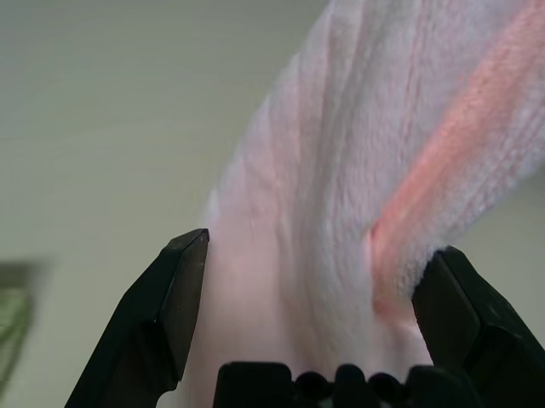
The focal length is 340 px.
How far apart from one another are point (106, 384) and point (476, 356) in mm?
78

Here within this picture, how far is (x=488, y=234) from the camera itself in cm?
25.0

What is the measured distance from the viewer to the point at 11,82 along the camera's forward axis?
0.404m

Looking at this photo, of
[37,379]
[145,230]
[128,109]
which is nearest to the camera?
[37,379]

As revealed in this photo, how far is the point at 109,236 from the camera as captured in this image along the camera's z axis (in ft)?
0.783

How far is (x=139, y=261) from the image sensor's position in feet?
0.738

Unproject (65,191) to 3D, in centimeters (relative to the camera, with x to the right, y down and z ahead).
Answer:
(-16.8, -1.3, 27.1)

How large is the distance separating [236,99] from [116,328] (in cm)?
35.0

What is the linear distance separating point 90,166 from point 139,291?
10.04 inches

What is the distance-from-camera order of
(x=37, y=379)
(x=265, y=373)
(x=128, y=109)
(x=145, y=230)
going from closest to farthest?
(x=265, y=373)
(x=37, y=379)
(x=145, y=230)
(x=128, y=109)

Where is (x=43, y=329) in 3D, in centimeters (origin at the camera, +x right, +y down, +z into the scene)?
(-13.1, 6.9, 19.0)

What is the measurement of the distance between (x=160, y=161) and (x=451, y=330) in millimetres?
273

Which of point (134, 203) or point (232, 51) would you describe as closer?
point (134, 203)

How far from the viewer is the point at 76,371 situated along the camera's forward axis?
17.5 centimetres

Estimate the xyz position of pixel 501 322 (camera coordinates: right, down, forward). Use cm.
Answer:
(5.0, 2.5, 7.2)

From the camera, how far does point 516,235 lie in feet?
0.822

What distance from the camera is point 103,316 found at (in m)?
0.196

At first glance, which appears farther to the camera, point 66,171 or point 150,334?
point 66,171

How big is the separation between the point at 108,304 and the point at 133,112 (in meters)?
0.232

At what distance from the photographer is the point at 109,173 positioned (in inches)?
11.32

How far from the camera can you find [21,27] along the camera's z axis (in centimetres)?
53.6

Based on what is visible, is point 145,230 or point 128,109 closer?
point 145,230
